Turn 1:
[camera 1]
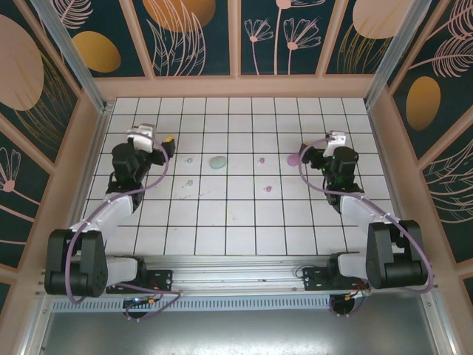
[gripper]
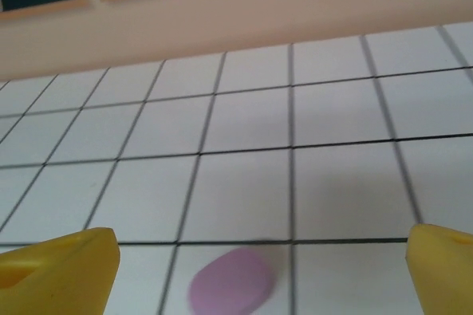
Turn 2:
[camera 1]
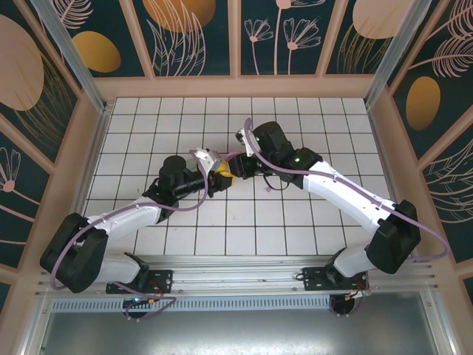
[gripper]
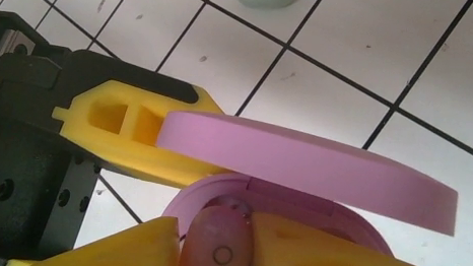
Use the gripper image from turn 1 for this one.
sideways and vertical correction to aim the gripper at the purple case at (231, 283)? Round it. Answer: 2 centimetres left, then 12 centimetres down
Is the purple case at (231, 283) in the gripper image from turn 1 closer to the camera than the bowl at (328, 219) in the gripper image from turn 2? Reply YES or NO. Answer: NO
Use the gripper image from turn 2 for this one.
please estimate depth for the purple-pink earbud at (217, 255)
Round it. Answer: about 8 centimetres
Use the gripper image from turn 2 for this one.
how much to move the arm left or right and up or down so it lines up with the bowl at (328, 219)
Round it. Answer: 3 centimetres right, then 0 centimetres up
